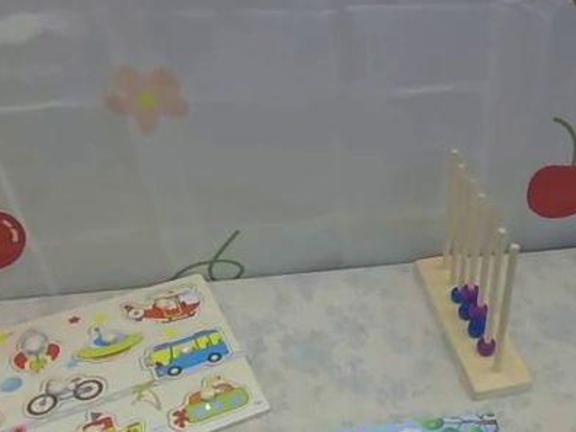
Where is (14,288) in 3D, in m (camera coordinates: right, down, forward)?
(-0.281, 0.086, 0.795)

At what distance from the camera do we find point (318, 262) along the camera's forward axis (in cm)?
78.2

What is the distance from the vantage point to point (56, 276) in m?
0.79

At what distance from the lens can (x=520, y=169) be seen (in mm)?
719

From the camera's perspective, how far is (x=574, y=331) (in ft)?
2.18

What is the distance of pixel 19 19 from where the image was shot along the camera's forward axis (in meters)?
0.61

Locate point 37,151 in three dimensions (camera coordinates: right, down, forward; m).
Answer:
(-0.225, -0.065, 0.700)

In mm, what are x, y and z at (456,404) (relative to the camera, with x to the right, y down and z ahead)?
(152, 190, 605)

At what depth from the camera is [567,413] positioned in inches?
22.82

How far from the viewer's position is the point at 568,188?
742 millimetres

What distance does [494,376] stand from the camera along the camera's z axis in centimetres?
61.5

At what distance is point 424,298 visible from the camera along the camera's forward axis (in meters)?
0.72

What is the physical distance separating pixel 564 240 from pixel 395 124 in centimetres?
27.9
